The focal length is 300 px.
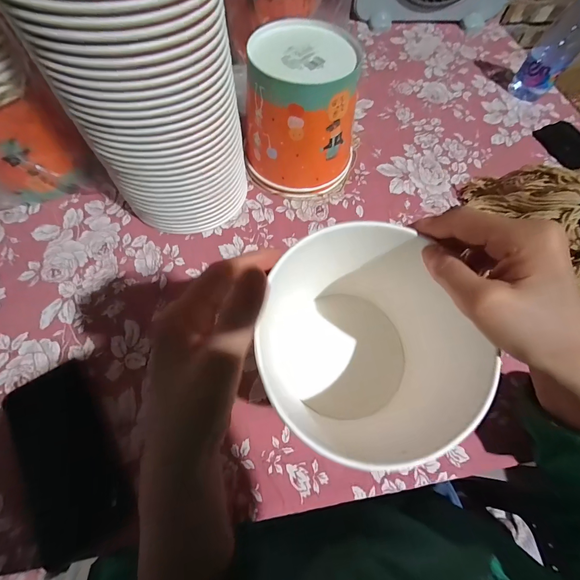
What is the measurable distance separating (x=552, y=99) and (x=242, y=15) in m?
0.584

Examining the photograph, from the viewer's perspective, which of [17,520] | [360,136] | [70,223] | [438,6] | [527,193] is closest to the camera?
[17,520]

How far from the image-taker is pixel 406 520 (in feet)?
1.059

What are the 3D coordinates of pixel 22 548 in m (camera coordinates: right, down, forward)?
(-0.226, 0.219, 0.252)

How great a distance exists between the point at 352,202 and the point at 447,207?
14.0cm

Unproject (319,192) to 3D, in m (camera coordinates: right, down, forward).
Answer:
(0.044, -0.143, 0.439)

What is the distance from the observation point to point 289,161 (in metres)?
0.386

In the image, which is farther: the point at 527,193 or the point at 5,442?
the point at 527,193

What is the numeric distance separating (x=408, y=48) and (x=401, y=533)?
2.708 feet

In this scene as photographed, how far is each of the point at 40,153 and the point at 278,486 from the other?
0.460m

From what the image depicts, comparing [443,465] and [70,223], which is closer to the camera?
[443,465]

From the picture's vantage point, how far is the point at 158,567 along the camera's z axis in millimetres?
202

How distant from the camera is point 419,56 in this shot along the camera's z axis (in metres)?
0.606

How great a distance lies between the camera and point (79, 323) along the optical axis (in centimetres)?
34.4

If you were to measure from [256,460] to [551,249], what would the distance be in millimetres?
286

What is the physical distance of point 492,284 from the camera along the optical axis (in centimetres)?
17.6

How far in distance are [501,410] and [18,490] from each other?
0.475m

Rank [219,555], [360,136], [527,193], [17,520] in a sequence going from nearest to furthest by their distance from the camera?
[219,555] → [17,520] → [527,193] → [360,136]

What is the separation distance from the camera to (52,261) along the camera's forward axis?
1.233 ft

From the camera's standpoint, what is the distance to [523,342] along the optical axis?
0.577 ft

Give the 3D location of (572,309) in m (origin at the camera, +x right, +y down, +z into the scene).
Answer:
(0.162, 0.011, 0.171)

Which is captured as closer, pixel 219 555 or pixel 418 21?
pixel 219 555

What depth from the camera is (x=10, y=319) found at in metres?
0.343
